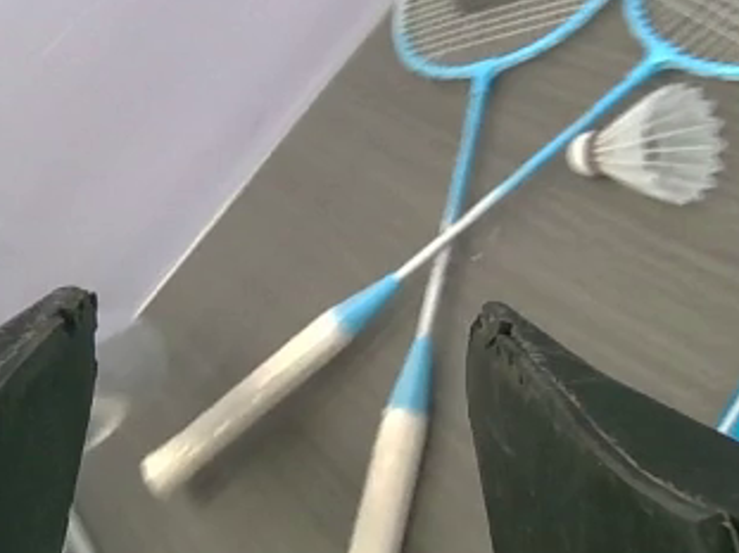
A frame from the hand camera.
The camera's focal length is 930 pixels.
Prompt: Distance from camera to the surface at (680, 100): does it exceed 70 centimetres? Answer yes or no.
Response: No.

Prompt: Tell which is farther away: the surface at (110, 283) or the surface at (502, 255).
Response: The surface at (110, 283).

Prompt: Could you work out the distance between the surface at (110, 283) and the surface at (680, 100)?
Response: 51.6 centimetres.

